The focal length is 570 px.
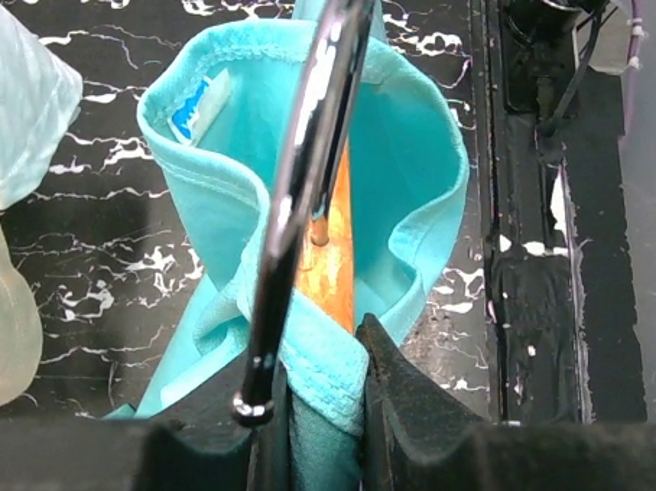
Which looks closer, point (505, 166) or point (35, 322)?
point (35, 322)

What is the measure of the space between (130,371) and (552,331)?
348mm

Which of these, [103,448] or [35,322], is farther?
[35,322]

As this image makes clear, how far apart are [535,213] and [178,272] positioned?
0.315 m

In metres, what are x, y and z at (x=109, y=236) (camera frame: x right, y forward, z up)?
(-0.182, 0.474, 0.008)

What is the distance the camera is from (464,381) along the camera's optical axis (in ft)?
1.503

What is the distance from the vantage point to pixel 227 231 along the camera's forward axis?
17.2cm

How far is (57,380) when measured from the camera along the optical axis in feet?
1.446

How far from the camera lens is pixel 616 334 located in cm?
47.6

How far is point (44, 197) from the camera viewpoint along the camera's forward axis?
0.480 metres

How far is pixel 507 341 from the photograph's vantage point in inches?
18.56

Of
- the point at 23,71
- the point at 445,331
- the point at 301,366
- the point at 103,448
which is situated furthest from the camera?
the point at 445,331

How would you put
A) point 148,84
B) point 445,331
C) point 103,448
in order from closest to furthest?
point 103,448 → point 445,331 → point 148,84

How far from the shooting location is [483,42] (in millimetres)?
546

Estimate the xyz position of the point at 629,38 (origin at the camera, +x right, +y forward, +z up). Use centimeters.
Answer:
(29.9, 55.5, 20.5)

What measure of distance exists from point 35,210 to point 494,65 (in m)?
0.433

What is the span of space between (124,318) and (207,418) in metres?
0.405

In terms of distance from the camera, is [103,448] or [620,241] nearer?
[103,448]

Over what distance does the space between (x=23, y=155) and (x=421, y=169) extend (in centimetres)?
22.1

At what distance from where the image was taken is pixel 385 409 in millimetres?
83

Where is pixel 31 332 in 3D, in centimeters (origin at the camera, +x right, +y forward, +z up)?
(-16.6, 31.6, -4.9)

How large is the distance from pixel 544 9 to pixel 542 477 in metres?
0.551

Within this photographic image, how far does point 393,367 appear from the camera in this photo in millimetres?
103
